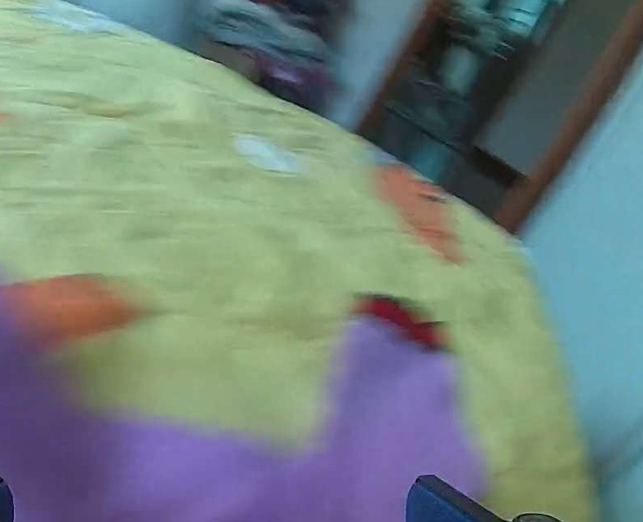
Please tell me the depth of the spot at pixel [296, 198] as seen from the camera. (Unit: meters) Estimated at 0.501 m.
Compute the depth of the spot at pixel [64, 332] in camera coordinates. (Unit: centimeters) Maybe 26.1 cm.
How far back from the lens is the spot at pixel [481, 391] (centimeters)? It's about 40.2 cm away.
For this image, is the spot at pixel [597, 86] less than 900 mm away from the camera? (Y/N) N
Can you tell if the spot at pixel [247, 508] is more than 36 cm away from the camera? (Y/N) N
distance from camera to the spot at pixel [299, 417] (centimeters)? About 29.4 cm from the camera.
